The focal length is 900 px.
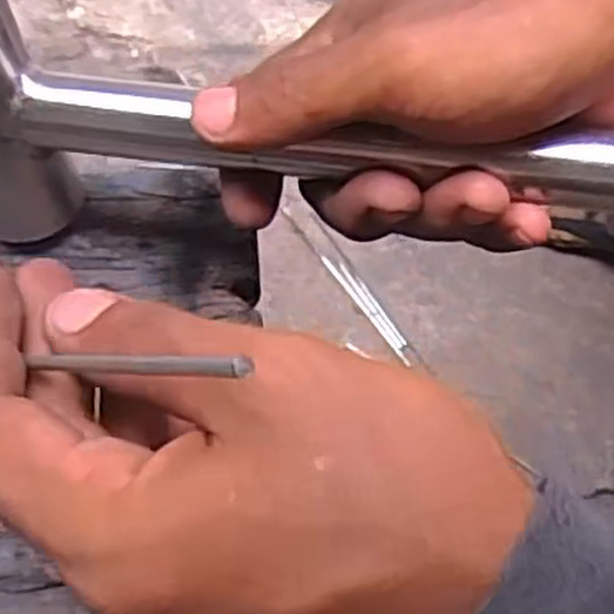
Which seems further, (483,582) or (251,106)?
(251,106)

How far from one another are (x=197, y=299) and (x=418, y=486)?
0.573 feet

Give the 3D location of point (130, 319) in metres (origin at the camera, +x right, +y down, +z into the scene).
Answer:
(-0.038, 0.003, 0.203)

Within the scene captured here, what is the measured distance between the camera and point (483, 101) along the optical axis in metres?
0.23

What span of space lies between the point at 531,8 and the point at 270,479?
0.14 m

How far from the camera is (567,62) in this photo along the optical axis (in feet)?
0.75

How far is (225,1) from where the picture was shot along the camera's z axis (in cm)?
83.5

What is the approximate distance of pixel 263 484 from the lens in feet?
0.54

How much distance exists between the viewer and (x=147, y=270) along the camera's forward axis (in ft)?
1.09

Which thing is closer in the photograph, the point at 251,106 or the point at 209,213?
the point at 251,106

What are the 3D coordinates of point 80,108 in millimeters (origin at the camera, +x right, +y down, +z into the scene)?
(-70, -61, 286)

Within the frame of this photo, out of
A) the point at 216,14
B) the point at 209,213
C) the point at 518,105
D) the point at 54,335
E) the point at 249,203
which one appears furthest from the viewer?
the point at 216,14

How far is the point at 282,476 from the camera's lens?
166 millimetres

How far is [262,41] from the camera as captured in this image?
2.743 feet

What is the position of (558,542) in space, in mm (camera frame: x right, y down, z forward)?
(46, 44, 164)

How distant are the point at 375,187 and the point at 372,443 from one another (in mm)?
108

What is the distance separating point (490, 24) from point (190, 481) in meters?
0.14

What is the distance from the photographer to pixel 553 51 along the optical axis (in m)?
0.23

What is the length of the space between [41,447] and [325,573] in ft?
0.20

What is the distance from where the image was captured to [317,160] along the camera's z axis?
0.905ft

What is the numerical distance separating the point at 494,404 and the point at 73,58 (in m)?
0.49

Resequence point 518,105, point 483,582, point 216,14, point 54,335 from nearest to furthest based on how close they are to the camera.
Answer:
point 483,582 < point 54,335 < point 518,105 < point 216,14

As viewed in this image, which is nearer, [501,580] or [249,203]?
[501,580]
